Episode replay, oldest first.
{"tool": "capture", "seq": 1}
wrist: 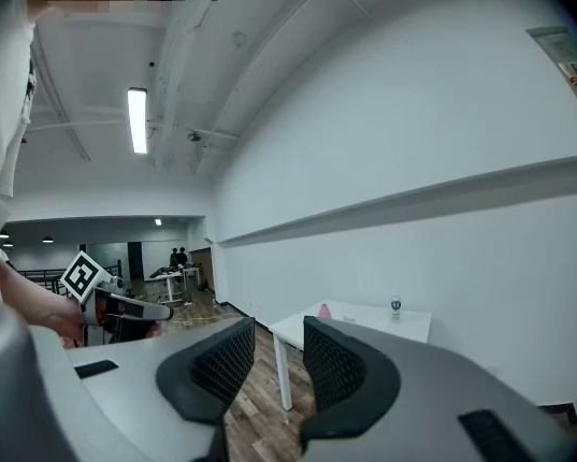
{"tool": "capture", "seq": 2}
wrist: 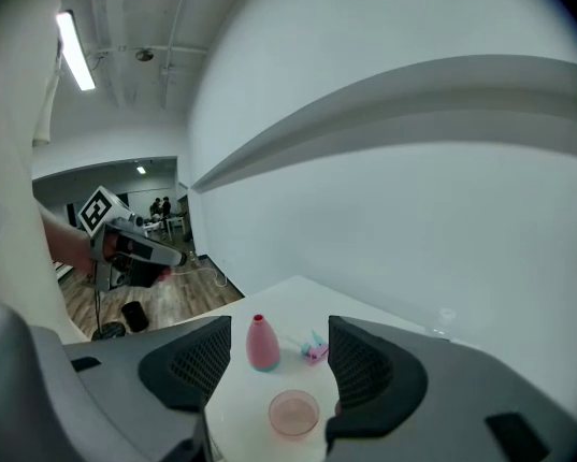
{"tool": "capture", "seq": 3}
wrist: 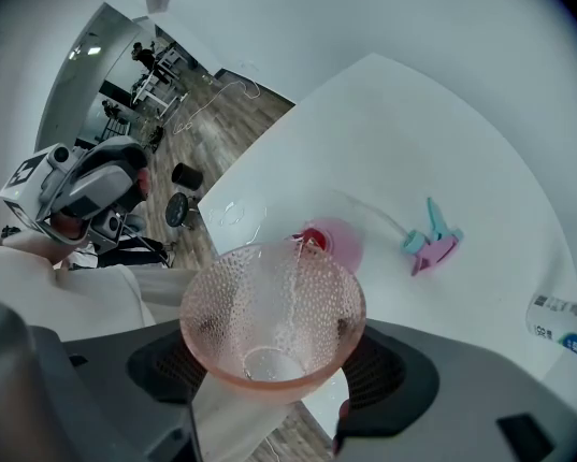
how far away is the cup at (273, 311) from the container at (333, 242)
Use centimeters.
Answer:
~6 cm
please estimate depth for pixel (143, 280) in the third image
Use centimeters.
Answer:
~25 cm
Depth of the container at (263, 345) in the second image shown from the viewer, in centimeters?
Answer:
~31 cm
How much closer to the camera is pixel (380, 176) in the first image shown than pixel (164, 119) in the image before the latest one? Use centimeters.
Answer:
142 cm
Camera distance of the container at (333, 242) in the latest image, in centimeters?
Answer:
~12 cm
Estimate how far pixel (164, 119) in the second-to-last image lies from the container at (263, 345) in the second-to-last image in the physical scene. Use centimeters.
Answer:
~394 cm
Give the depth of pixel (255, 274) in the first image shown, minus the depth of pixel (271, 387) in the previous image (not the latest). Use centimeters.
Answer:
214 cm
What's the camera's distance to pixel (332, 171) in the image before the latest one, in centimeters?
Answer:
~65 cm
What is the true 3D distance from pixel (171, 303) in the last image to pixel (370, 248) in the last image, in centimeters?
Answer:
~38 cm
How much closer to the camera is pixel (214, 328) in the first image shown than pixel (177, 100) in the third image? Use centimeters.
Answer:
242 cm
